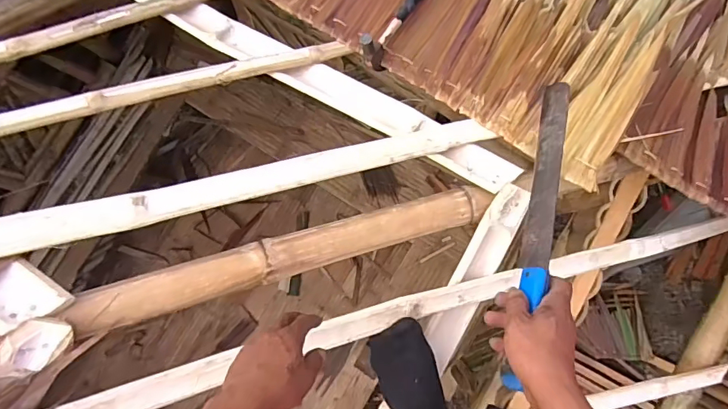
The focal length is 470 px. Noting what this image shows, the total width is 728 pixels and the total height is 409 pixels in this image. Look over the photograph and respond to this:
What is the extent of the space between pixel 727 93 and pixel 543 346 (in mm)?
1012

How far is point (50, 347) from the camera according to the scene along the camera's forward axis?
0.568 meters

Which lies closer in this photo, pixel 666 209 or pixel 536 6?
pixel 536 6

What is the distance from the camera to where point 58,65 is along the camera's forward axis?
7.983 feet

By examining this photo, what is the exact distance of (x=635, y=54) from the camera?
0.824m

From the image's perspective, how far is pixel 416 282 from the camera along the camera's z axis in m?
2.381

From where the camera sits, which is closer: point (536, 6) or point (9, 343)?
point (9, 343)

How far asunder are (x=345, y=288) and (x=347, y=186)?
0.762 m

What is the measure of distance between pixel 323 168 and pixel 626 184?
0.699 m

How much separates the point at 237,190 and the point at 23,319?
0.271m

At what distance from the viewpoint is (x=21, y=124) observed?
66.3cm

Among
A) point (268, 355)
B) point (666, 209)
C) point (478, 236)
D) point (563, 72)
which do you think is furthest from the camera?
point (666, 209)

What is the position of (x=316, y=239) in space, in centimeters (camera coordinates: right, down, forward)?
(-6.6, 5.0, 68.2)

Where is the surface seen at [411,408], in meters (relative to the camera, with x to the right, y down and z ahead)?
(0.071, 0.296, 0.691)

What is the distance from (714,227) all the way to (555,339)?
0.658 meters

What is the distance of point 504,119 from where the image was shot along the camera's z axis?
0.795 metres

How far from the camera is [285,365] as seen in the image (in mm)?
467

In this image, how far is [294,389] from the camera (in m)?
0.466

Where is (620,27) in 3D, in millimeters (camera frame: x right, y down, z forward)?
(499, -344, 852)

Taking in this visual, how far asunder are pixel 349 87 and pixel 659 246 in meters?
0.664

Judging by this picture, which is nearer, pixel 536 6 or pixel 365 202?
pixel 536 6

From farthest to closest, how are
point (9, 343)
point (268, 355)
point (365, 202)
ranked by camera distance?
1. point (365, 202)
2. point (9, 343)
3. point (268, 355)

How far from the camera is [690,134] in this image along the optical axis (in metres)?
0.869
